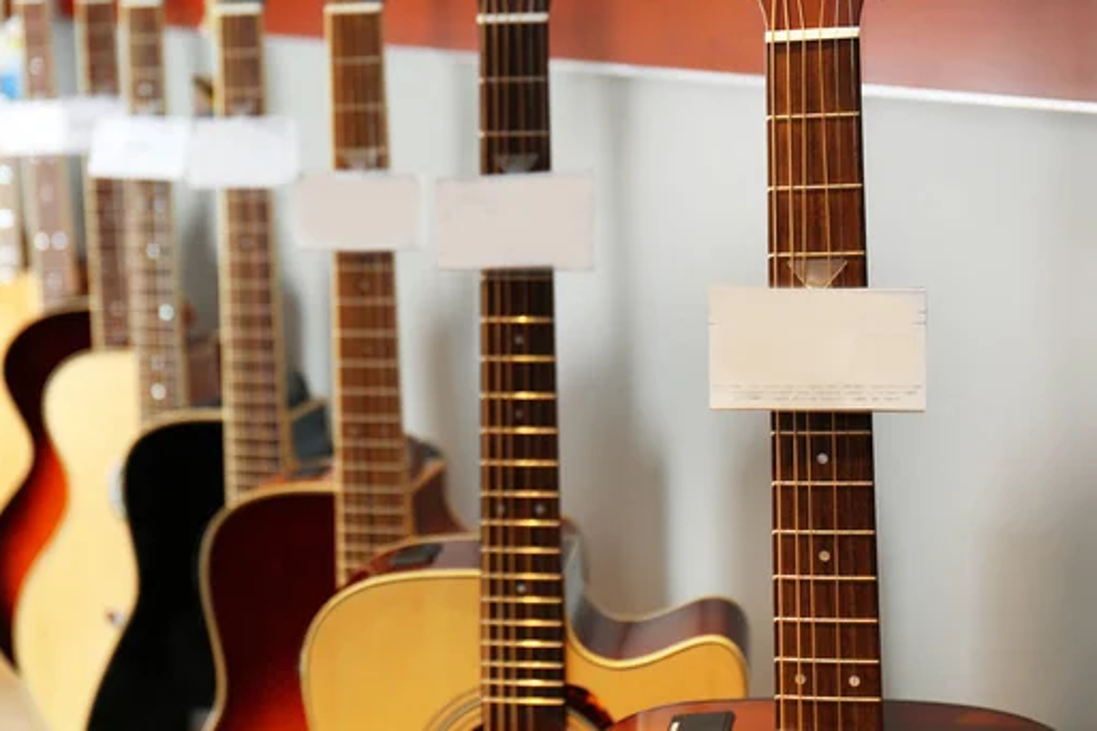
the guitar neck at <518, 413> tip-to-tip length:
0.48 metres
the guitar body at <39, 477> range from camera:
3.04 metres
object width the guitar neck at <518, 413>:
0.05 metres
